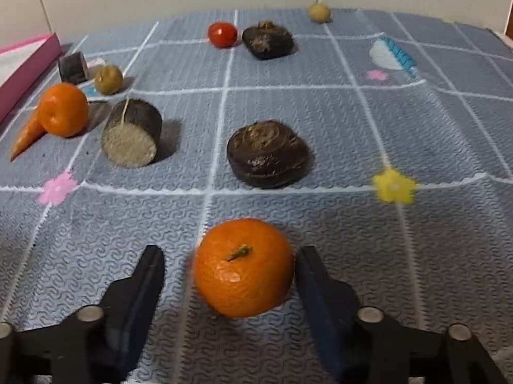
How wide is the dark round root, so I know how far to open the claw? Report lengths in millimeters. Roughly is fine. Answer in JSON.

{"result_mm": 41}

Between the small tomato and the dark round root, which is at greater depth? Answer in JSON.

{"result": "small tomato"}

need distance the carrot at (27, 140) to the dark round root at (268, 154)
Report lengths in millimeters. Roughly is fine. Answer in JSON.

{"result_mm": 192}

